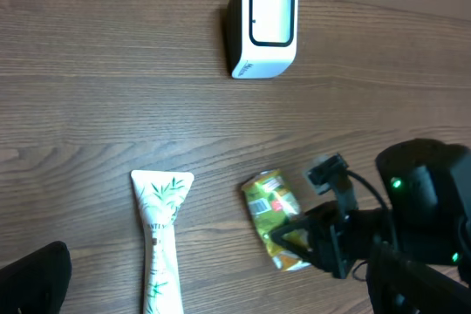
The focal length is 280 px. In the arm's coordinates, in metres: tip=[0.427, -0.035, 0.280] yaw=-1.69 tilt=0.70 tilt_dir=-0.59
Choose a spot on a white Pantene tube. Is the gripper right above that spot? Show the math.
White Pantene tube: pixel (161, 187)
Going straight down, the gripper lands at: (133, 216)
Offset right in the picture ≈ 0.034 m
Offset up in the picture ≈ 0.037 m
Picture right, in the arm's axes = (cos(yaw), sin(yaw)) = (cos(-1.69), sin(-1.69)) = (-0.119, -0.993)
Picture up, in the arm's axes = (-sin(yaw), cos(yaw)) = (0.993, -0.119)
Move = offset right * picture right + offset up * picture up = 0.034 * (-0.119, -0.993) + 0.037 * (0.993, -0.119) = (0.033, -0.038) m
New position = tip + move = (0.427, -0.035) + (0.033, -0.038) = (0.460, -0.073) m
Distance to move = sqrt(0.033^2 + (-0.038)^2) = 0.050 m
Lined up (within 0.02 m)? 0.050 >= 0.02, so no
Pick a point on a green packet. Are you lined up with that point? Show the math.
Green packet: pixel (274, 206)
Going straight down, the gripper lands at: (133, 216)
Offset right in the picture ≈ 0.182 m
Offset up in the picture ≈ 0.014 m
Picture right, in the arm's axes = (cos(yaw), sin(yaw)) = (cos(-1.69), sin(-1.69)) = (-0.119, -0.993)
Picture up, in the arm's axes = (-sin(yaw), cos(yaw)) = (0.993, -0.119)
Move = offset right * picture right + offset up * picture up = 0.182 * (-0.119, -0.993) + 0.014 * (0.993, -0.119) = (-0.008, -0.182) m
New position = tip + move = (0.427, -0.035) + (-0.008, -0.182) = (0.419, -0.217) m
Distance to move = sqrt((-0.008)^2 + (-0.182)^2) = 0.182 m
Lined up (within 0.02 m)? 0.182 >= 0.02, so no
